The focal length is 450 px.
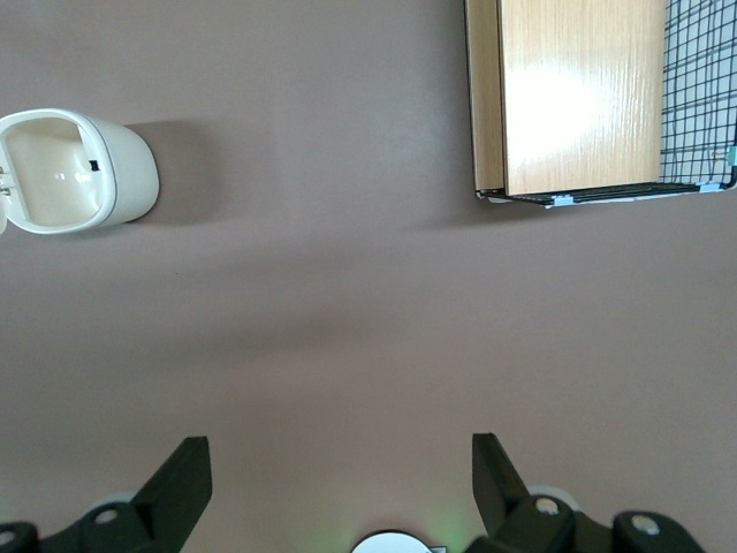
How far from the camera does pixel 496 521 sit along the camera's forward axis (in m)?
0.108

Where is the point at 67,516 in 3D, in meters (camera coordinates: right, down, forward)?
(-0.508, 0.397, 0.729)

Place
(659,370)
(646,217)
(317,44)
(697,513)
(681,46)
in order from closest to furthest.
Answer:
(681,46)
(317,44)
(646,217)
(659,370)
(697,513)

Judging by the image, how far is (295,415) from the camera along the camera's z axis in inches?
26.97

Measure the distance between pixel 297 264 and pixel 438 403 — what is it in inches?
11.81

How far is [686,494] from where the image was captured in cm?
71.5

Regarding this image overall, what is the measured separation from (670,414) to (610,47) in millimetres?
551

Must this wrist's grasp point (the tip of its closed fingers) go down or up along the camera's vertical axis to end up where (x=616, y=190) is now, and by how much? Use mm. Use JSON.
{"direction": "up", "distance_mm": 143}

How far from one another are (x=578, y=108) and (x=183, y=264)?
538 mm

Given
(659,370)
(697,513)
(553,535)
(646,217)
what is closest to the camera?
(553,535)

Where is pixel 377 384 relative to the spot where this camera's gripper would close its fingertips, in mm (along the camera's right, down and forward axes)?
(15, 109, 518)

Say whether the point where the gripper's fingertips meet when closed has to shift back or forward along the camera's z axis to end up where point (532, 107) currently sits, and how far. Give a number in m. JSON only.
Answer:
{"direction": "forward", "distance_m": 0.302}

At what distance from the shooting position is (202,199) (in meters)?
0.611

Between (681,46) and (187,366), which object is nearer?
(681,46)

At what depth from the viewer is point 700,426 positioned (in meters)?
0.687

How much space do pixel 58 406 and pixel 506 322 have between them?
2.293ft

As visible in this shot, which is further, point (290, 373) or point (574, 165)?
point (290, 373)

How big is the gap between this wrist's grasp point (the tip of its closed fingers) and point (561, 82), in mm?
439

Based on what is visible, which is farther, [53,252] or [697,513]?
[697,513]

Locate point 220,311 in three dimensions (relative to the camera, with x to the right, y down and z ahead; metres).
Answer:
(-0.224, 0.050, 0.648)

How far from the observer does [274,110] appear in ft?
1.915

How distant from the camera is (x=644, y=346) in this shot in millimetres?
657

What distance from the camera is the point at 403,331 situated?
2.143 ft

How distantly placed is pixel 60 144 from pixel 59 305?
0.255 meters

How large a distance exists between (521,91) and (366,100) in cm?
20.9

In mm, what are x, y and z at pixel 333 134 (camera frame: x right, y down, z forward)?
(-54, -190, 590)

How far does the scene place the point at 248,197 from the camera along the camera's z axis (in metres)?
0.610
